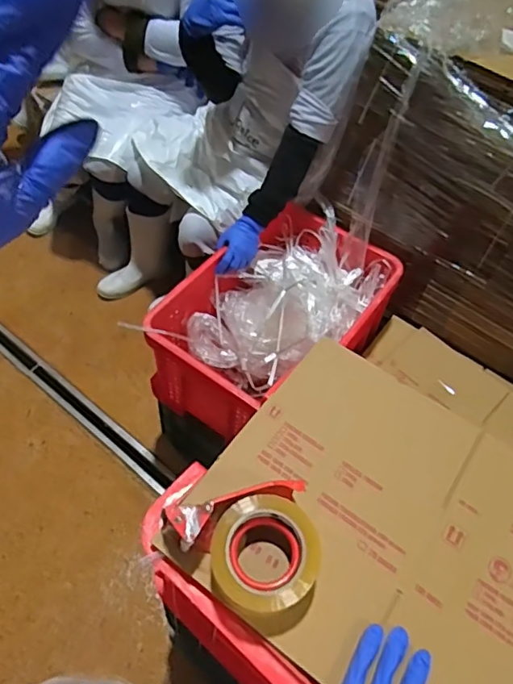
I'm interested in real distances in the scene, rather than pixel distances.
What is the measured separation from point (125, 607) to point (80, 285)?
43.40 inches

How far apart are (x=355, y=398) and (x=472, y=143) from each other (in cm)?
62.5

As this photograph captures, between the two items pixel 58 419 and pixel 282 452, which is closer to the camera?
pixel 282 452

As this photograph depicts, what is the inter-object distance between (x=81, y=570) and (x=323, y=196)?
110.6cm

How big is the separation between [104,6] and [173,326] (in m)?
1.028

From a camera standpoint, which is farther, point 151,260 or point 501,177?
point 151,260

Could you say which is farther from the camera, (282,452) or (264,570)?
(282,452)

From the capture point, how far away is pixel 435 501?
26.11 inches

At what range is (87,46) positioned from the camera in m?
1.611

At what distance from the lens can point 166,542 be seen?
612 millimetres

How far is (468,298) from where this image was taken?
1.260m

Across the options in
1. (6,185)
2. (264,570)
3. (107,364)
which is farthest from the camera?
(107,364)

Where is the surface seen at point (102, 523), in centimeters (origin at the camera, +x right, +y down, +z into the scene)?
(-39.9, 47.0, 140.6)

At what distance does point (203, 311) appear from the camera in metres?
1.311

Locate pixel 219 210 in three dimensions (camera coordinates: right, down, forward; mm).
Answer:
(-96, -343, 1417)

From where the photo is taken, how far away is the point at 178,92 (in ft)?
5.522

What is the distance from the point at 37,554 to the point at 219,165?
1.109 metres

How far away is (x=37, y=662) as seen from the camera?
4.030 ft

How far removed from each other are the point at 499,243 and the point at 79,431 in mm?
1193

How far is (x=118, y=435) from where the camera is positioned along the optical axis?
155.5 centimetres

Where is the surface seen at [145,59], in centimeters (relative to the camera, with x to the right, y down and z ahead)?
(-32.7, -83.3, 160.4)

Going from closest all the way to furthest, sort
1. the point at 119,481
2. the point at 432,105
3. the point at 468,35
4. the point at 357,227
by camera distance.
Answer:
the point at 468,35 → the point at 432,105 → the point at 357,227 → the point at 119,481

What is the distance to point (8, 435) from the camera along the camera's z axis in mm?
1541
